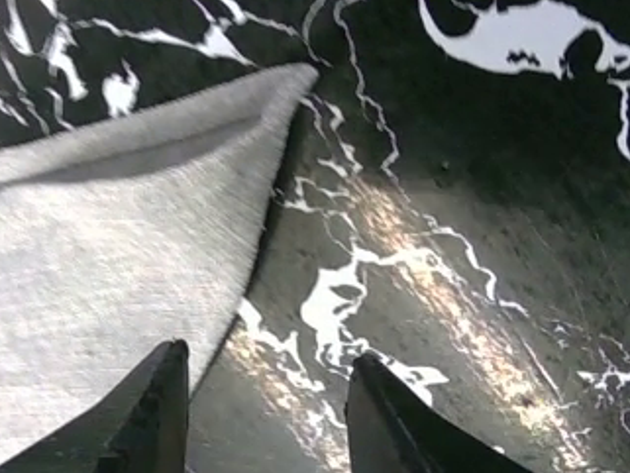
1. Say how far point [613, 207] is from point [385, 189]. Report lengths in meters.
0.050 m.
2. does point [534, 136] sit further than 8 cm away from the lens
Yes.
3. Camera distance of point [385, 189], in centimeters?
18.6 cm.
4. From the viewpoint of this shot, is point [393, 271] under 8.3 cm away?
No.
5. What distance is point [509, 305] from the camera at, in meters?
0.186 m.
